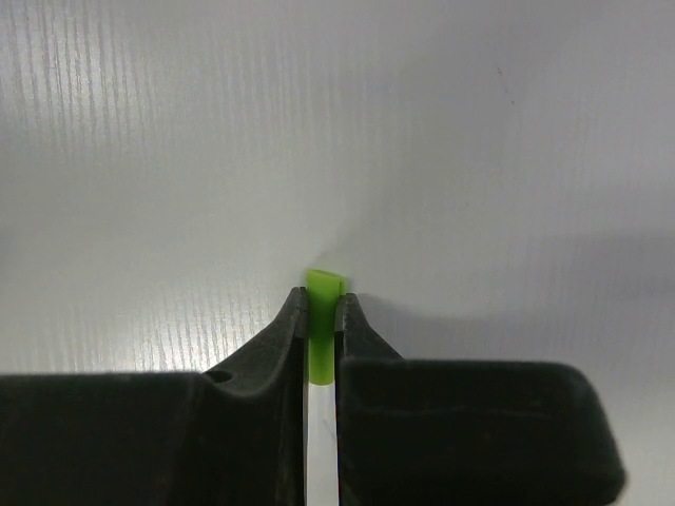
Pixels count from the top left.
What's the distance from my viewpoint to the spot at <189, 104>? 5.5 inches
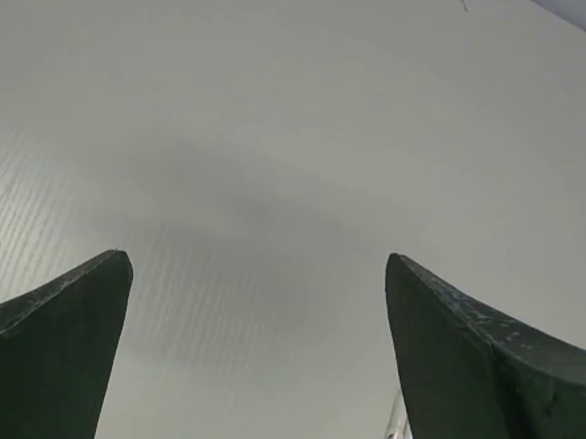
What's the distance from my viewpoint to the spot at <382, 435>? 12.8 inches
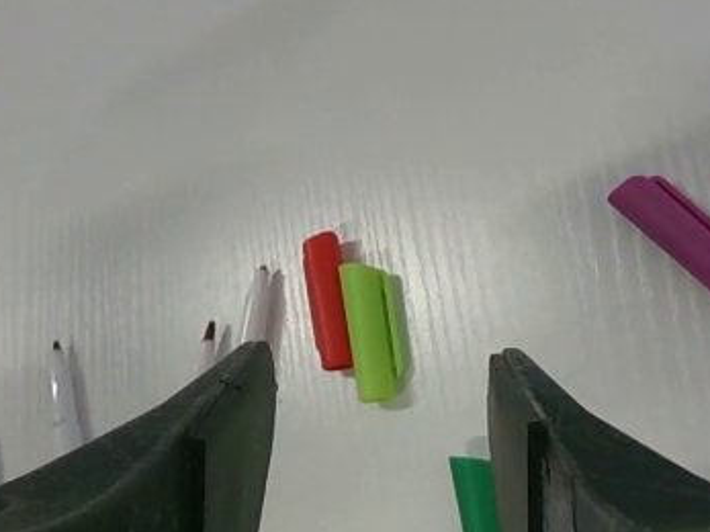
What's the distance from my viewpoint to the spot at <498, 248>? 9.0 inches
